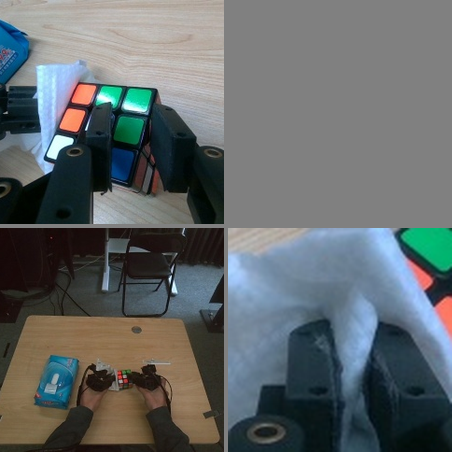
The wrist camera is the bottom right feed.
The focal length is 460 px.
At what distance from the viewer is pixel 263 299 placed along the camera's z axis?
0.317ft

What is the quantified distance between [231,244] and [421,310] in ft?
0.358

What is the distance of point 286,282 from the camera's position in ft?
0.314

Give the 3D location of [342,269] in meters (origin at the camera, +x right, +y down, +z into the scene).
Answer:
(0.000, -0.013, 0.088)

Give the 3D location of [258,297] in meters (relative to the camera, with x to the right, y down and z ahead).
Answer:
(-0.017, -0.009, 0.097)

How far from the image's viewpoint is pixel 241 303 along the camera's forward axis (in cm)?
9.6

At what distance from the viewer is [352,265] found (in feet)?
0.281

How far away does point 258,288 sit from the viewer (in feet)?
0.318

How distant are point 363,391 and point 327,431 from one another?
0.057 ft

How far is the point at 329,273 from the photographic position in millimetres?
90

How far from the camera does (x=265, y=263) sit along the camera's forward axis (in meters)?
0.096

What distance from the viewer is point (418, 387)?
0.076m

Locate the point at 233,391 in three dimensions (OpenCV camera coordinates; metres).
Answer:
(-0.023, 0.011, 0.099)

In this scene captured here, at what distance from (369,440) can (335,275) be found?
0.104ft

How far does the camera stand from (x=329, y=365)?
8.2 cm
